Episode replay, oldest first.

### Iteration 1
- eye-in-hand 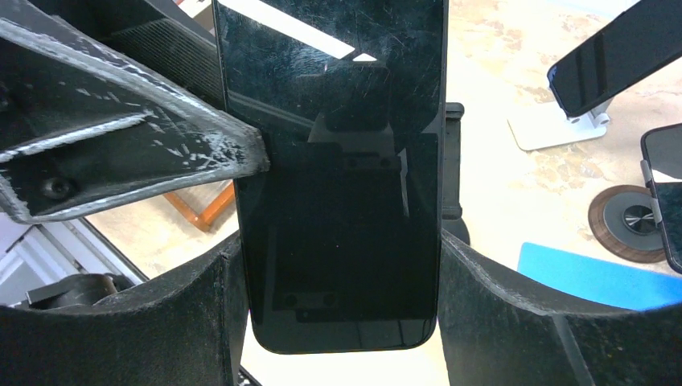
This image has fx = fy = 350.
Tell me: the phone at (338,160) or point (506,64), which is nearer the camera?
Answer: phone at (338,160)
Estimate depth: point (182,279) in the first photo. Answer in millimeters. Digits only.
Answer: 89
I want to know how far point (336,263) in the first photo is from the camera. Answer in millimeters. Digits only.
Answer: 126

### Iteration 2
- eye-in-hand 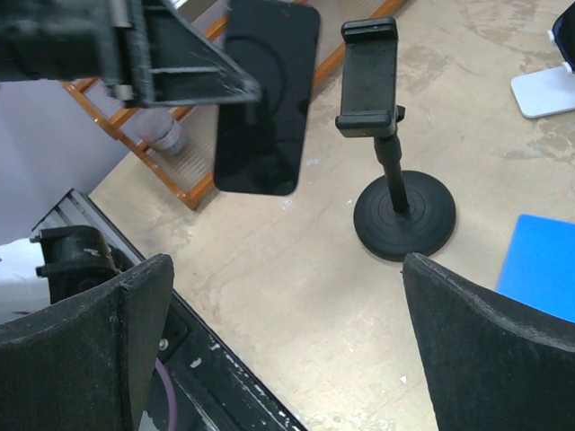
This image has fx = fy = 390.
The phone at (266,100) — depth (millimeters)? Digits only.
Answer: 298

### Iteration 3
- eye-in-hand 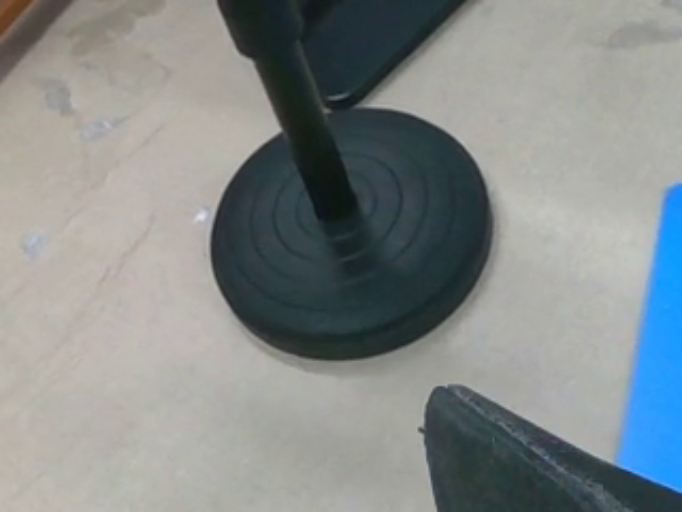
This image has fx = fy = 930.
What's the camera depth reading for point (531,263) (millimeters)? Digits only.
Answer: 364
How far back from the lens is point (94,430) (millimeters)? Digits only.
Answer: 366

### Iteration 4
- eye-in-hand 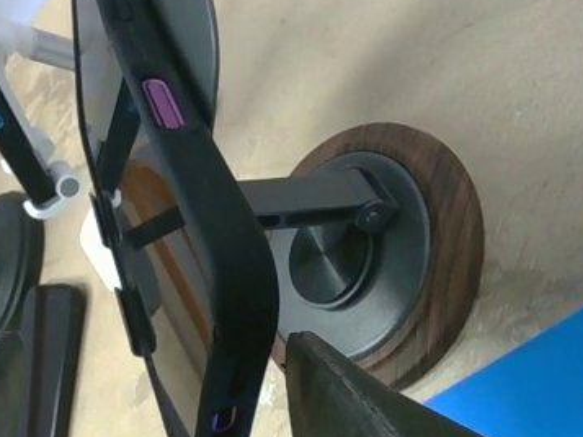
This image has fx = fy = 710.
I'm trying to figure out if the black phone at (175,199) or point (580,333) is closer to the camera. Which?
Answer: black phone at (175,199)

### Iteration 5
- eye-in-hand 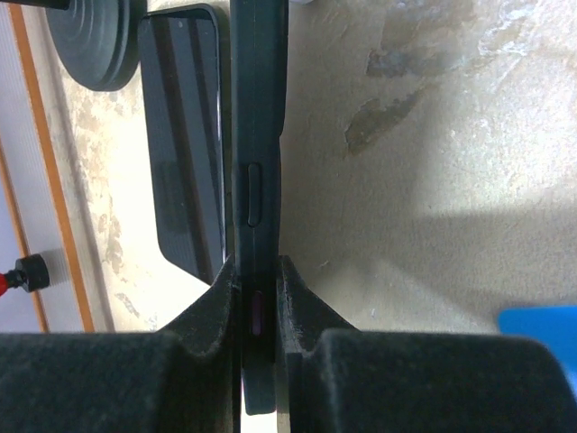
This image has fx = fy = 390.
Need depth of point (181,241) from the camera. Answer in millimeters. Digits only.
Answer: 236
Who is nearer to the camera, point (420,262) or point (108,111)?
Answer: point (420,262)
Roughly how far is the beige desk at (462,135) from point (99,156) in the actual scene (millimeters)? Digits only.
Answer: 269
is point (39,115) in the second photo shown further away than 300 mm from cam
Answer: Yes

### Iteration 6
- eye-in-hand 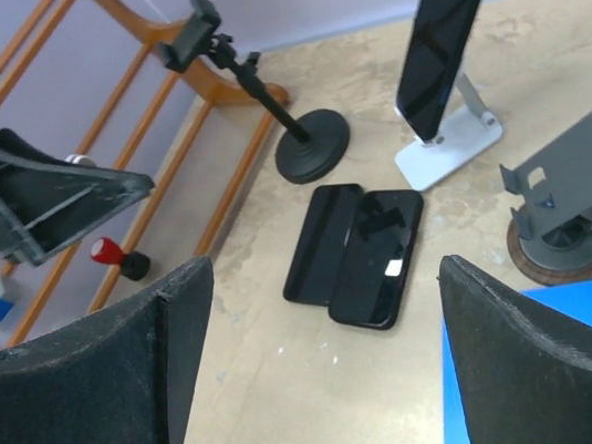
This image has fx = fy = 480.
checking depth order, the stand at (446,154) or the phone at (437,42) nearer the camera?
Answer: phone
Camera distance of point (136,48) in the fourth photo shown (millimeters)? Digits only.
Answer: 151
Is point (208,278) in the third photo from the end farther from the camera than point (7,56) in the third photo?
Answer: No
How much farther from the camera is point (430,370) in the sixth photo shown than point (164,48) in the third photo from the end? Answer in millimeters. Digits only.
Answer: 260
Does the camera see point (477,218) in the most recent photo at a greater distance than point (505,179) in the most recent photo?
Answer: Yes
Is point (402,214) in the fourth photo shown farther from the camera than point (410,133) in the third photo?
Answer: No
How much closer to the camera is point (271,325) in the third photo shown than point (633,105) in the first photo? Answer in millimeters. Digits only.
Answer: 100
